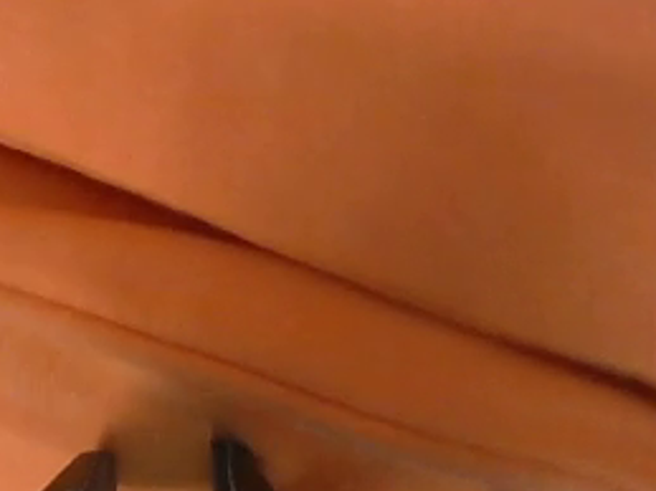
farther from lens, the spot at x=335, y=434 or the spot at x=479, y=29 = The spot at x=335, y=434
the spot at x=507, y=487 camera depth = 13.1 centimeters
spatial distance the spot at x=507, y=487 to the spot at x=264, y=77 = 6.1 centimeters
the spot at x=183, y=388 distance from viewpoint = 13.1 centimeters
